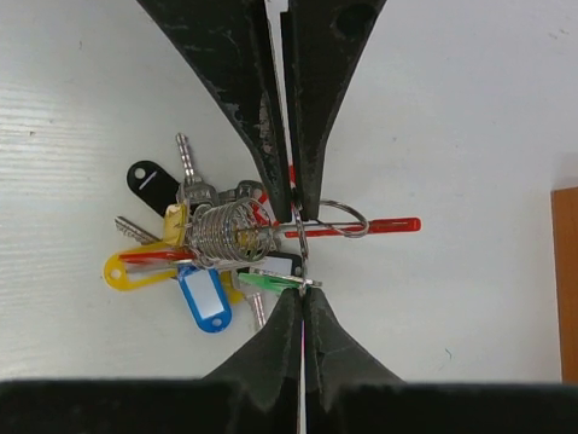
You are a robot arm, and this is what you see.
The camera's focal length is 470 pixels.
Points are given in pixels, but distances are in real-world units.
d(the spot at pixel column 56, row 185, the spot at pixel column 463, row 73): 306 millimetres
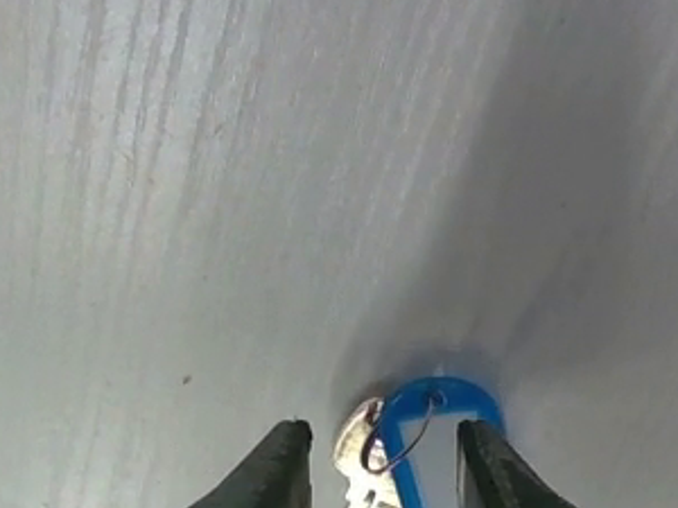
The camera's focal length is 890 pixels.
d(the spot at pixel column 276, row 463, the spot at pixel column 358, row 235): 46 millimetres
